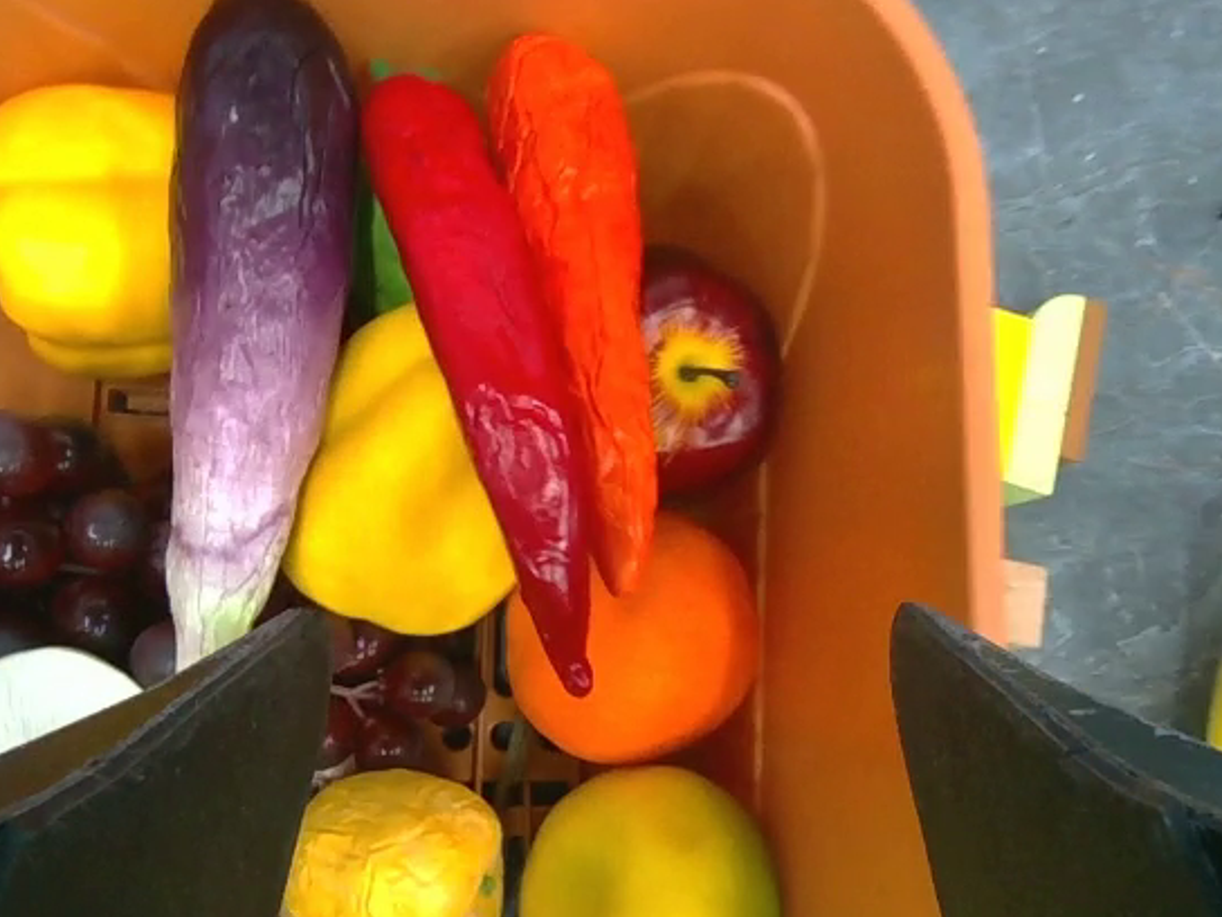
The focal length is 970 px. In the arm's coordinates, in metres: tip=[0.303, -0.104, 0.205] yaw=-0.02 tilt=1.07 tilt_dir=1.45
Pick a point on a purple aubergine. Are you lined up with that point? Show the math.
Purple aubergine: at (263, 97)
Spot straight below the gripper: (546, 650)
Error right in the image ≈ -0.069 m
Error up in the image ≈ 0.125 m
Image right, in the arm's axes = (cos(yaw), sin(yaw)) = (cos(-0.02), sin(-0.02)) = (1.000, -0.020)
Image up, in the arm's axes = (-sin(yaw), cos(yaw)) = (0.020, 1.000)
Move = error right × image right + error up × image up = -0.069 × (1.000, -0.020) + 0.125 × (0.020, 1.000) = (-0.067, 0.126) m
New position = tip + move = (0.303, -0.104) + (-0.067, 0.126) = (0.236, 0.022) m
Length of the move = √((-0.067)² + 0.126²) = 0.143 m
Lined up (within 0.02 m)? 0.143 ≥ 0.02, so no
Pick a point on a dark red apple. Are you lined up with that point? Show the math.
Dark red apple: at (713, 351)
Spot straight below the gripper: (546, 650)
Error right in the image ≈ 0.044 m
Error up in the image ≈ 0.079 m
Image right, in the arm's axes = (cos(yaw), sin(yaw)) = (cos(-0.02), sin(-0.02)) = (1.000, -0.020)
Image up, in the arm's axes = (-sin(yaw), cos(yaw)) = (0.020, 1.000)
Move = error right × image right + error up × image up = 0.044 × (1.000, -0.020) + 0.079 × (0.020, 1.000) = (0.046, 0.078) m
New position = tip + move = (0.303, -0.104) + (0.046, 0.078) = (0.349, -0.026) m
Length of the move = √(0.046² + 0.078²) = 0.091 m
Lined up (within 0.02 m)? 0.091 ≥ 0.02, so no
